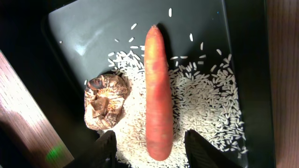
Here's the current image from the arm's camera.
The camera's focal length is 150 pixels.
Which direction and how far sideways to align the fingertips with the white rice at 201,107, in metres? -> Maybe 0.055 m right.
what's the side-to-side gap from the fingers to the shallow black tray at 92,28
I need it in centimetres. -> Maybe 5.3 cm left.
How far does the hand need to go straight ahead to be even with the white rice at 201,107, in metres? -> About 0.064 m along the axis.
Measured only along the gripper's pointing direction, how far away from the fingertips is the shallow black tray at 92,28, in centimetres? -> That'd be 7.9 cm.
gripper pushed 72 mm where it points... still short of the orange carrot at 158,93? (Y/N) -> N
